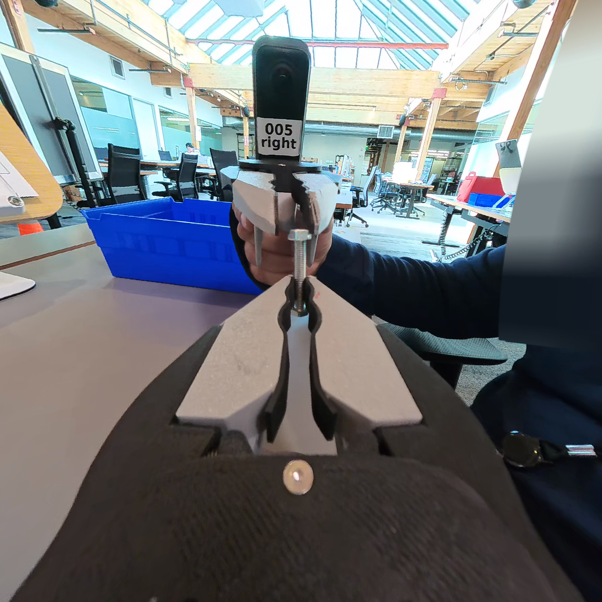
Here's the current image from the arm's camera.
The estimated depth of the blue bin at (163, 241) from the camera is 35.6 cm.
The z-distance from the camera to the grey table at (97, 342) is 26.6 cm.
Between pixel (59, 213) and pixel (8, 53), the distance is 402.0 cm.
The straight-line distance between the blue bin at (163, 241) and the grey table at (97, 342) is 15.7 cm.
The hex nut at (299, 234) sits 11.7 cm from the camera.
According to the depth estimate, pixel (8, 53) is 61.1 cm from the camera.
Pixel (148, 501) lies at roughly 4.6 cm from the camera.
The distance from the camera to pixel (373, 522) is 4.4 cm.
